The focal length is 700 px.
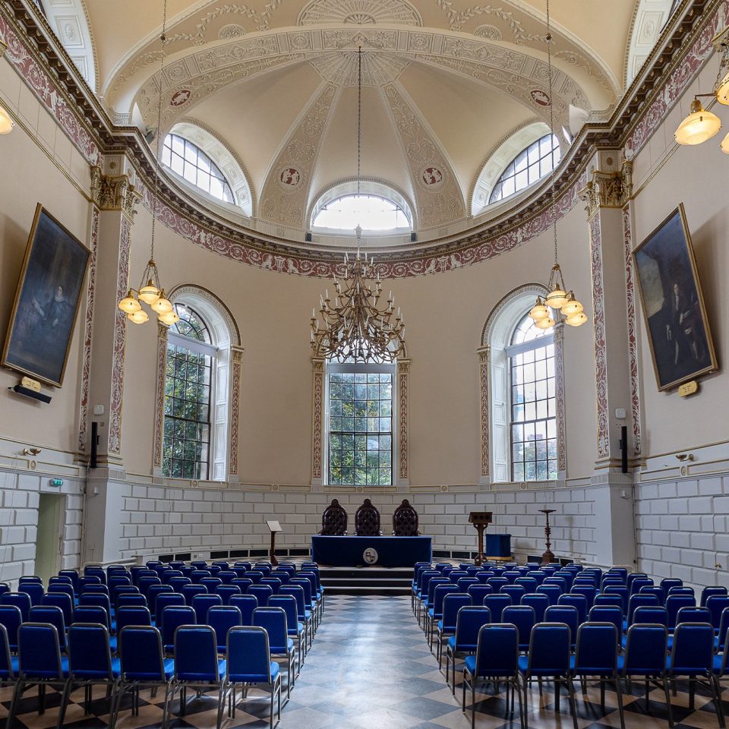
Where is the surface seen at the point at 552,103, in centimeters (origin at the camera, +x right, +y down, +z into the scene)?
(503, -698, 1867)

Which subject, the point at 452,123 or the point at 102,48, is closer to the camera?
the point at 102,48

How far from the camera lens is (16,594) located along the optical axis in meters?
7.75

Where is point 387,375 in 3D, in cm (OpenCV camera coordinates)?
(76, 36, 2283)

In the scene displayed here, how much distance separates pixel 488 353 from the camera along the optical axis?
68.5ft

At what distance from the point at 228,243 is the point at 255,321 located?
2.52 meters

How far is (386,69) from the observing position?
67.4 feet

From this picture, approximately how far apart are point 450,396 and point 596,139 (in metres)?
8.55

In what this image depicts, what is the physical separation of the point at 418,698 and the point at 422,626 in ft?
14.1

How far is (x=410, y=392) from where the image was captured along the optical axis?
862 inches

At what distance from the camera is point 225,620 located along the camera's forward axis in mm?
6863

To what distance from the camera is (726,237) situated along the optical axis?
11.2m

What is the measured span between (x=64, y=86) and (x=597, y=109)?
1182cm

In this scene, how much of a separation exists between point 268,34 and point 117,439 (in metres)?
10.6

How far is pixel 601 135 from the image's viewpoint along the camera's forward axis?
52.9ft

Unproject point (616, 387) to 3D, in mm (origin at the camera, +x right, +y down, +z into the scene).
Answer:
(5514, 506, 15234)

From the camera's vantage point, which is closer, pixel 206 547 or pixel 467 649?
pixel 467 649

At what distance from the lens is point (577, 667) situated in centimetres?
636

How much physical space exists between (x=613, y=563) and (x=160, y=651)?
35.7 feet

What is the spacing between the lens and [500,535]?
61.3 feet

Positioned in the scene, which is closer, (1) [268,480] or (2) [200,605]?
(2) [200,605]

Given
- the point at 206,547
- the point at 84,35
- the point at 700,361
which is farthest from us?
the point at 206,547

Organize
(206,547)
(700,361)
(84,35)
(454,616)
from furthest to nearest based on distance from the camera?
(206,547), (84,35), (700,361), (454,616)
